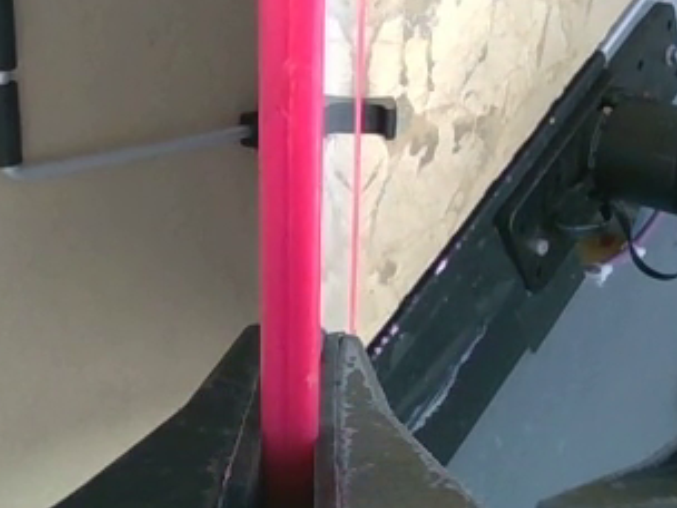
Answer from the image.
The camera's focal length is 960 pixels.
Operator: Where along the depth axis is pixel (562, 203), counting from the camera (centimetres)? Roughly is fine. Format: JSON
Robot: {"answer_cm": 56}
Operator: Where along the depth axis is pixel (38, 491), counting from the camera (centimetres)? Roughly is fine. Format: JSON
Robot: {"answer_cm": 36}
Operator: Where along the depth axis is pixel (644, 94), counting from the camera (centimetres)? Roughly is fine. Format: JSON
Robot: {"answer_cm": 58}
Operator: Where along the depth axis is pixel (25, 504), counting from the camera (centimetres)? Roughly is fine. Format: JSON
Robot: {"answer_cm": 35}
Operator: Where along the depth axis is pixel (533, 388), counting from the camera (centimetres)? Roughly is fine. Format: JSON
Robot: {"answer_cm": 61}
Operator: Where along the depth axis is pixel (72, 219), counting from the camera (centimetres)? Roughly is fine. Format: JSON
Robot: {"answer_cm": 33}
